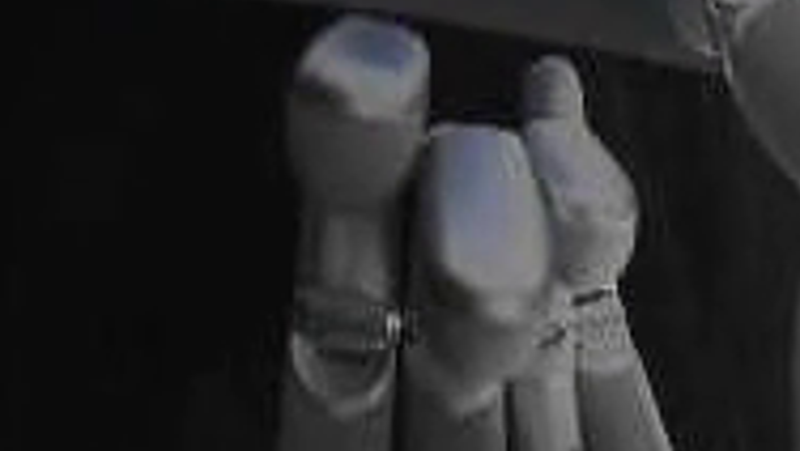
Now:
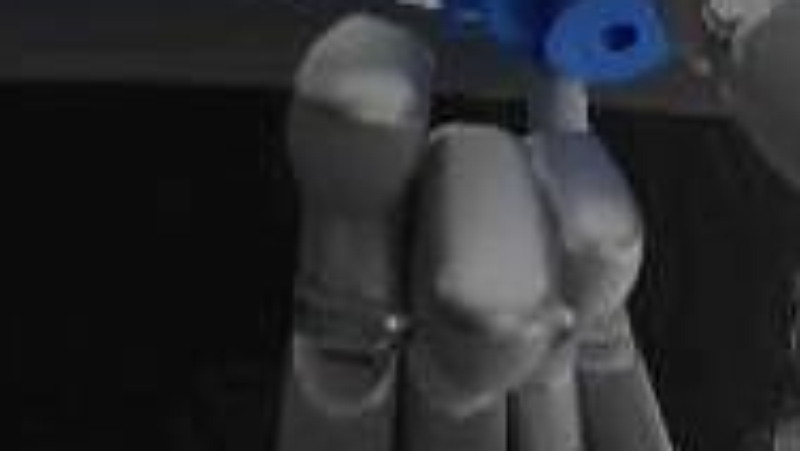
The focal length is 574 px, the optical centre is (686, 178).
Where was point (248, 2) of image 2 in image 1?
out of view
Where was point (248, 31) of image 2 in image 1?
out of view
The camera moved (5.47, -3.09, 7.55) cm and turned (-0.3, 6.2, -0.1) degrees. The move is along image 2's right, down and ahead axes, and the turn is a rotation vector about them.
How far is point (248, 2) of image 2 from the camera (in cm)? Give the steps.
Same point in image 1: out of view, so can't triangulate
Depth by eye ≈ 15.4 cm
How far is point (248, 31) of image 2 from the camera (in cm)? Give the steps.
Same point in image 1: out of view, so can't triangulate
Depth by eye ≈ 17.2 cm
